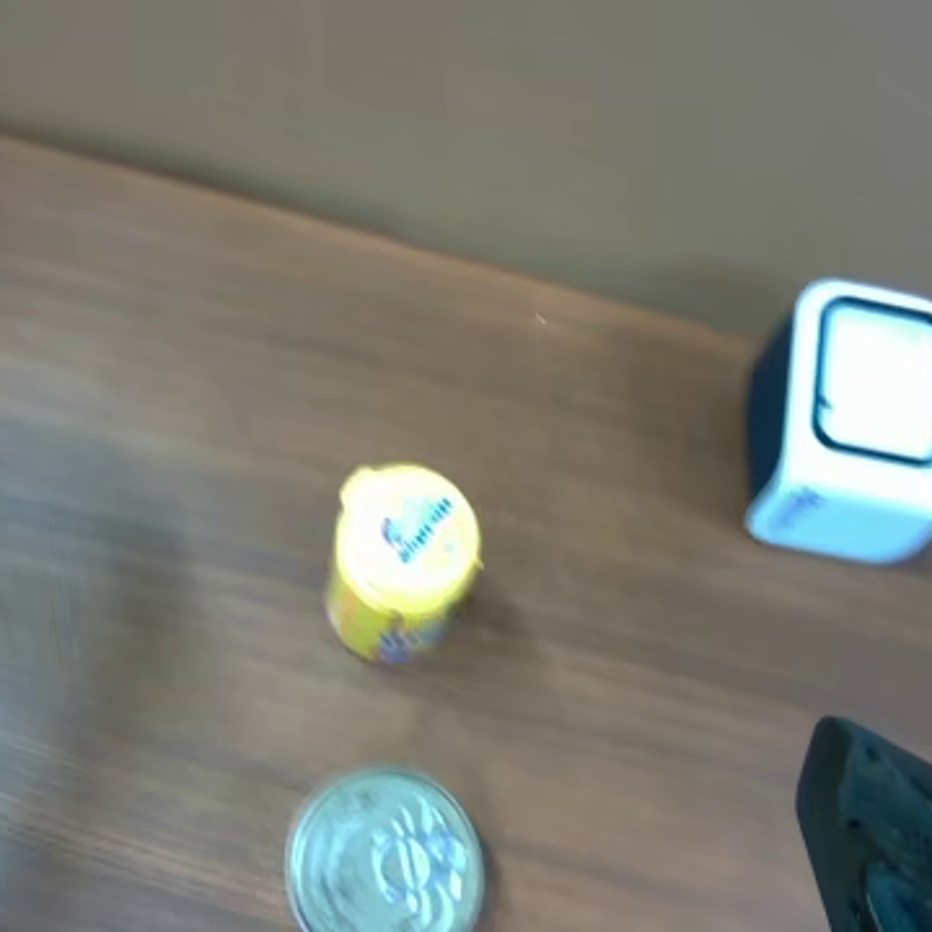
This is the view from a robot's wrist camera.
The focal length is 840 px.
Q1. remaining end effector advance to the can at (384, 863)? Reply in plain English.
A1. Roughly 15.3 centimeters ahead of the tips.

